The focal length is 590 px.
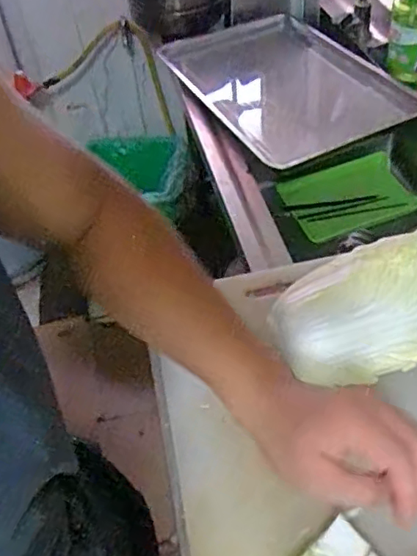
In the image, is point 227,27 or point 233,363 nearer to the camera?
point 233,363

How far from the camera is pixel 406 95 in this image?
1.267m

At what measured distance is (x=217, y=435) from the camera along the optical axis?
649 millimetres

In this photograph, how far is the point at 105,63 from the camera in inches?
80.11

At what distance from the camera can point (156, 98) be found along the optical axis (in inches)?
79.99

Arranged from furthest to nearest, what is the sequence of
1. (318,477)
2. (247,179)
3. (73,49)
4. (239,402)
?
1. (73,49)
2. (247,179)
3. (239,402)
4. (318,477)

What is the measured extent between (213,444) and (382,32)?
4.258 ft

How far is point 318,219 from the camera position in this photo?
4.373 ft

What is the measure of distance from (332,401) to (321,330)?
0.215 metres

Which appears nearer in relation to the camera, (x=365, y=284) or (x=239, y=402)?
(x=239, y=402)

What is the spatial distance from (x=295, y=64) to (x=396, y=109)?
349mm

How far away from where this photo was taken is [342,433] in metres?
0.394

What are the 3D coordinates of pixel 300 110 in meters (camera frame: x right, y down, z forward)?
(0.256, -0.466, 1.598)

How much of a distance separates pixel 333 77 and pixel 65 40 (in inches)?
41.82

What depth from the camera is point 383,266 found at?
0.637 meters

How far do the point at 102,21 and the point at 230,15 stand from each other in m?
0.540

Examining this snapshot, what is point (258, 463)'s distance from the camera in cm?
62.9

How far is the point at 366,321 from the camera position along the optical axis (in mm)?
616

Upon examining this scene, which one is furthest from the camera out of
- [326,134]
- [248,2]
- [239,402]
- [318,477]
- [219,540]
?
[248,2]

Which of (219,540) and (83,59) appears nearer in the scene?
(219,540)

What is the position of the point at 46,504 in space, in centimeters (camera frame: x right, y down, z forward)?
(-9.8, 13.7, 36.7)

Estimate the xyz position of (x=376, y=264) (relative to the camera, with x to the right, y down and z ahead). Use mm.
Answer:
(184, -16, 639)

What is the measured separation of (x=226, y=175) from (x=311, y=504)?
0.760 meters
